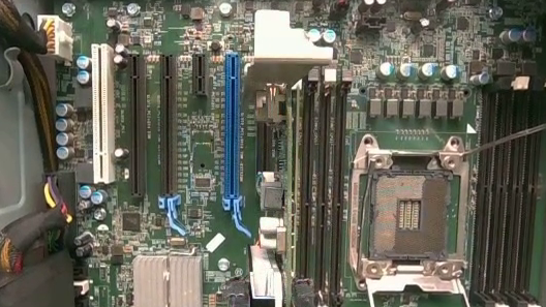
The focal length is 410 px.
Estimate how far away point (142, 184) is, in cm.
26.3
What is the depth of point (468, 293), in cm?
27.1
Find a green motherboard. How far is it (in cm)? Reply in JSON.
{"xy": [173, 25], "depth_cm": 25.9}
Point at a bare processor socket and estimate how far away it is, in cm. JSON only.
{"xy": [411, 212], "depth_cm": 26.6}
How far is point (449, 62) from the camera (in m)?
0.259
